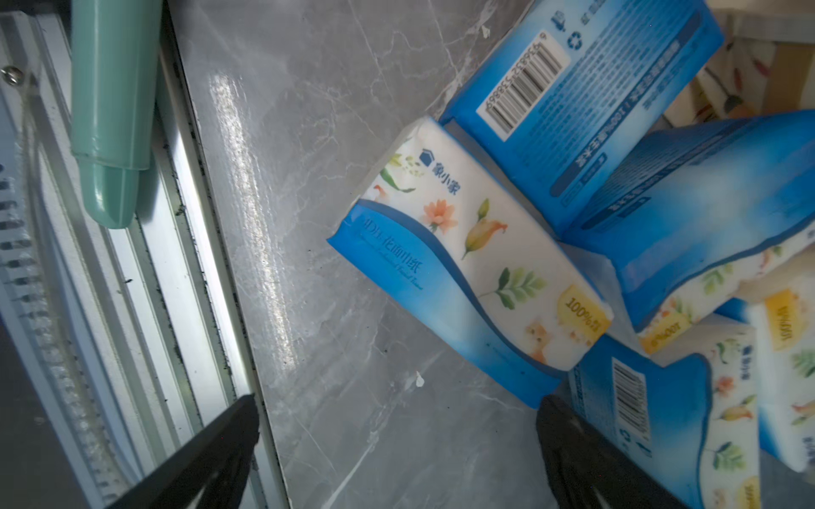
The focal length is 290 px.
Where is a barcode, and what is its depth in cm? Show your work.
Pixel: (507, 104)
Opposite edges: (507, 72), (540, 98)
Apparent size = √((540 − 507)² + (98 − 72)²) = 42 px
Actual size ≈ 1.9 cm
Distance from the camera = focal length × actual size / apparent size = 290 × 1.9 / 42 = 13.1 cm
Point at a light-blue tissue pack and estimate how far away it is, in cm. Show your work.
Pixel: (584, 75)
Opposite edges: (519, 24), (646, 130)
Apparent size = √((646 − 519)² + (130 − 24)²) = 165 px
Actual size ≈ 8.3 cm
Distance from the camera = focal length × actual size / apparent size = 290 × 8.3 / 165 = 14.6 cm
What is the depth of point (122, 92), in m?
0.151
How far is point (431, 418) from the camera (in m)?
0.244
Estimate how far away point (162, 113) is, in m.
0.178
